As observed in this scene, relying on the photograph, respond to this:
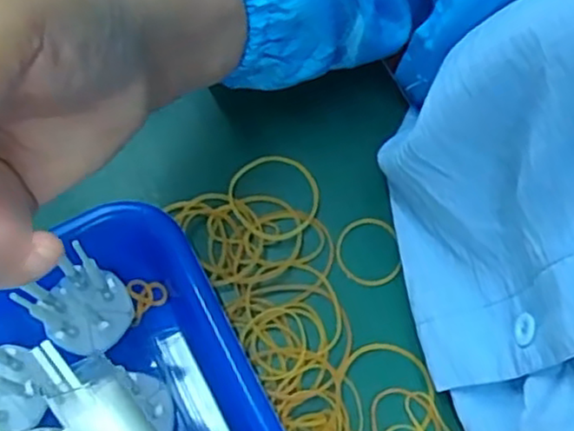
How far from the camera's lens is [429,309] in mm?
307

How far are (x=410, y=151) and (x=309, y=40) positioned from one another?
0.07 m

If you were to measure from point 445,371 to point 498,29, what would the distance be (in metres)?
0.15

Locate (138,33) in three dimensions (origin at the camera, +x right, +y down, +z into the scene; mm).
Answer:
(-50, -62, 235)

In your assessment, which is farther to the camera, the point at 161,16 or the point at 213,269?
the point at 213,269

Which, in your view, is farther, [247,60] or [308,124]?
[308,124]

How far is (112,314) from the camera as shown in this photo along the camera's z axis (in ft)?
1.03

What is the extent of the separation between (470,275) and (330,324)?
70 mm

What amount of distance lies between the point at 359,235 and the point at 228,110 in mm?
97

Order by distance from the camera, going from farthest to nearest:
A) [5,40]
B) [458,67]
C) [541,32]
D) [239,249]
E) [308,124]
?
[308,124] → [239,249] → [458,67] → [541,32] → [5,40]

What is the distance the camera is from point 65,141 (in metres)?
0.24

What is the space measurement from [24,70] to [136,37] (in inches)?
2.04

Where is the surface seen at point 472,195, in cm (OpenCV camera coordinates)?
(7.2, -0.8, 26.5)

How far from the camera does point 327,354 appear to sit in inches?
12.43

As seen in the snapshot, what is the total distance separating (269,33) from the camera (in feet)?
0.96

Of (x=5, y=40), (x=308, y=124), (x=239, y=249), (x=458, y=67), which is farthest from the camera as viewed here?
(x=308, y=124)

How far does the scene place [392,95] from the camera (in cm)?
36.2

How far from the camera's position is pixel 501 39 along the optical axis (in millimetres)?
223

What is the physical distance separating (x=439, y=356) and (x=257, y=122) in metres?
0.15

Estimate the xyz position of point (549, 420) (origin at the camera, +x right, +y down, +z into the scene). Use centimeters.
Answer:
(9.2, 7.2, 24.1)

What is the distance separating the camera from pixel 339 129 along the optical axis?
0.37 m

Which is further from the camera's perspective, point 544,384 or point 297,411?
point 297,411

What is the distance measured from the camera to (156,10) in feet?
0.80
